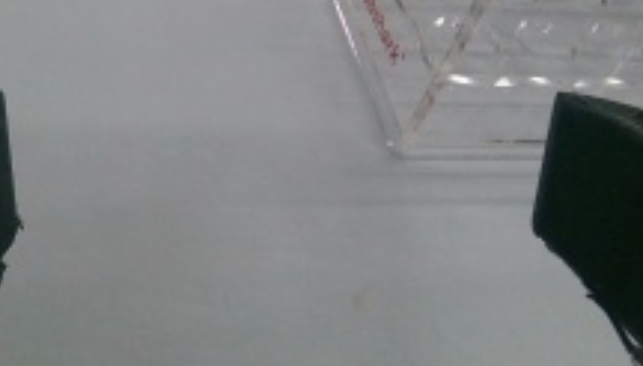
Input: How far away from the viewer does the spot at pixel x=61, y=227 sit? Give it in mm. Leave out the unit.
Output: 151
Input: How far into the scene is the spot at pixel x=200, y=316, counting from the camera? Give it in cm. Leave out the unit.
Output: 14.9
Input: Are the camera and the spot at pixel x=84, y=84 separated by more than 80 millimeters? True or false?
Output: true
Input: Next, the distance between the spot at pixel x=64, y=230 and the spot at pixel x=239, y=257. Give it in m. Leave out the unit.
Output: 0.043
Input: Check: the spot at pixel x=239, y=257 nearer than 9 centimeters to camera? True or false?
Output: false
